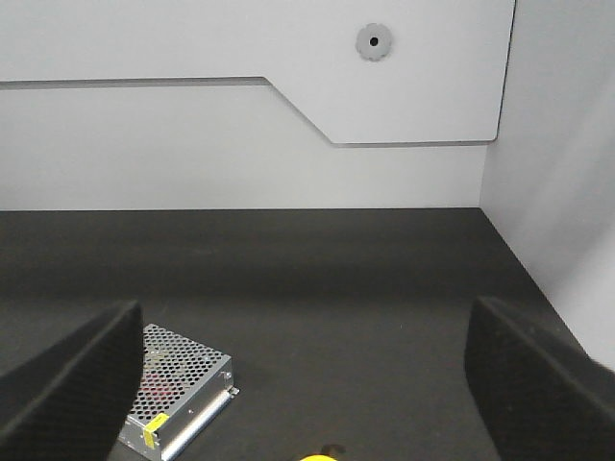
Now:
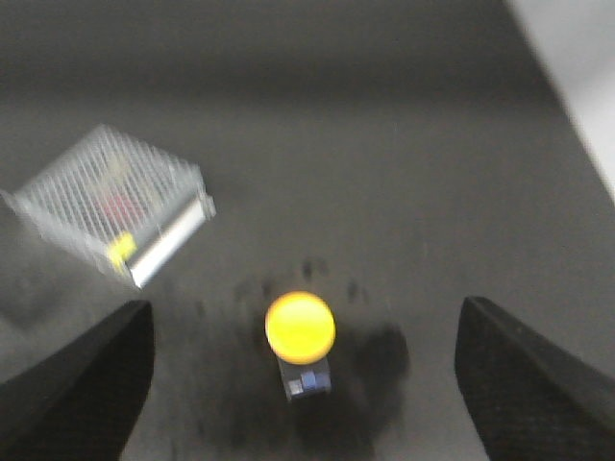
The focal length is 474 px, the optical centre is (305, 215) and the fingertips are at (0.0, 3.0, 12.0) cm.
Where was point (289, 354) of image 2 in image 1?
out of view
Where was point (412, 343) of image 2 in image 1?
out of view
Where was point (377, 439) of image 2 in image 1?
out of view
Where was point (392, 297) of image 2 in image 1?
out of view
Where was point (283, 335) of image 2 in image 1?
out of view
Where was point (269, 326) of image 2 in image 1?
out of view
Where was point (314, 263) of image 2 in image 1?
[332, 446]
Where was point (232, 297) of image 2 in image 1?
out of view
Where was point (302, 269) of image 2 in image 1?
[320, 451]
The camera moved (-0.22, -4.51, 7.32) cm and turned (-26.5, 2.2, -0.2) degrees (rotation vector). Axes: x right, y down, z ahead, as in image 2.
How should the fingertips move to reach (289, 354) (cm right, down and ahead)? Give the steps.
Same point in image 1: out of view, so can't triangulate
Depth ≈ 26.4 cm
Right of the camera = (x - centre x) * depth / focal length = (289 - 305) * 26.4 / 474 = -0.9 cm
Down from the camera = (y - centre y) * depth / focal length = (354 - 215) * 26.4 / 474 = 7.7 cm
Offset = (right, down, depth) - fingertips = (-0.9, 7.7, 26.4) - (0.0, 3.0, 12.0) = (-0.9, 4.7, 14.4) cm
Between the fingers? no
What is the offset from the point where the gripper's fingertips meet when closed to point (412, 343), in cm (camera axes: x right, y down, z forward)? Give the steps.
Same point in image 1: out of view, so can't triangulate
Depth ≈ 34.6 cm
Right of the camera = (x - centre x) * depth / focal length = (412 - 305) * 34.6 / 474 = 7.8 cm
Down from the camera = (y - centre y) * depth / focal length = (343 - 215) * 34.6 / 474 = 9.3 cm
Offset = (right, down, depth) - fingertips = (7.8, 9.3, 34.6) - (0.0, 3.0, 12.0) = (7.8, 6.3, 22.6) cm
Between the fingers? no
